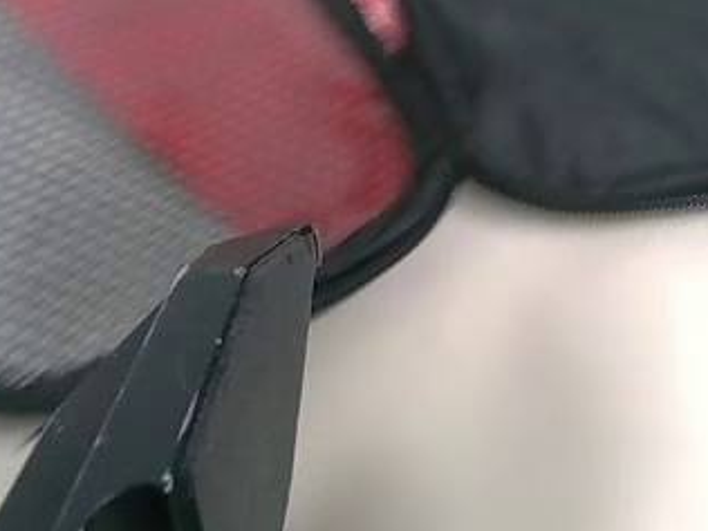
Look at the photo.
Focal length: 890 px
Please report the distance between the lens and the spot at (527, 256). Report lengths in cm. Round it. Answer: 18 cm
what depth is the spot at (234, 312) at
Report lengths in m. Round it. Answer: 0.08 m
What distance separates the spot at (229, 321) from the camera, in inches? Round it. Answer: 3 in
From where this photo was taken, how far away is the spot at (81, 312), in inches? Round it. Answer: 7 in
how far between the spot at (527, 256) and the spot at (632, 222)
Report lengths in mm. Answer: 26 mm
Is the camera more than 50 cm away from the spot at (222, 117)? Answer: No
